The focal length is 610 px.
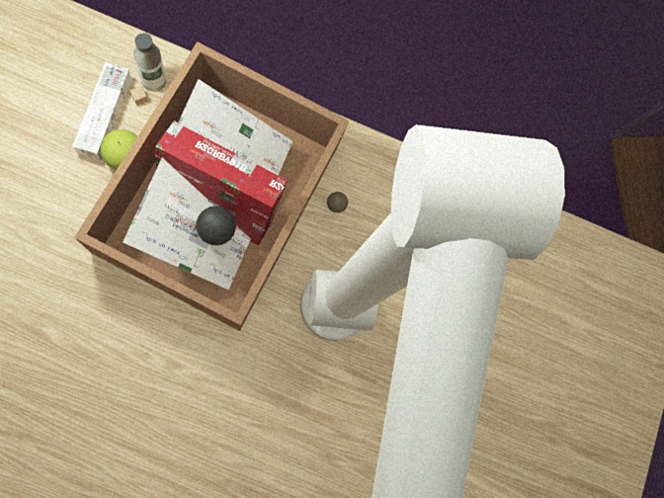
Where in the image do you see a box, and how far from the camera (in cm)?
[102, 110], 108.7 cm

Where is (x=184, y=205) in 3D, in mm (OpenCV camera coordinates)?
(-247, -74, 1011)

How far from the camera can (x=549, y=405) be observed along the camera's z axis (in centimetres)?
114.2

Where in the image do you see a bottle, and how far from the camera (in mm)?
[149,63], 1054 mm

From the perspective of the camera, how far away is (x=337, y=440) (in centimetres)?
106.8

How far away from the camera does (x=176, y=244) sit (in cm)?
100.9

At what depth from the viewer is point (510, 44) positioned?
2.09 meters

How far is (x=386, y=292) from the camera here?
0.73 m

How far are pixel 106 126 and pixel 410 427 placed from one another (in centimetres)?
84.4

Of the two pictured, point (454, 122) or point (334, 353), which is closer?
point (334, 353)

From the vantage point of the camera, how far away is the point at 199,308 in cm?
105.3

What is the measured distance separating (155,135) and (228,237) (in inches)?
8.99

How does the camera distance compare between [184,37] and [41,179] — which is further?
[184,37]

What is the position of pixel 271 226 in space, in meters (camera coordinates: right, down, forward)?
(-0.113, -0.041, 1.128)

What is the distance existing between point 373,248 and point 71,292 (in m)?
0.65

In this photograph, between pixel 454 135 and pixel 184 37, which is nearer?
pixel 454 135

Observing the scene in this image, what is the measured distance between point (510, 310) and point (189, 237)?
0.61 metres

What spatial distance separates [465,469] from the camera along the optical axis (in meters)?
0.49

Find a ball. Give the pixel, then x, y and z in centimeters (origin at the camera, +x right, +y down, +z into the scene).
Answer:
(337,202), at (0.9, -8.6, 112.0)

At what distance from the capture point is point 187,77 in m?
1.05
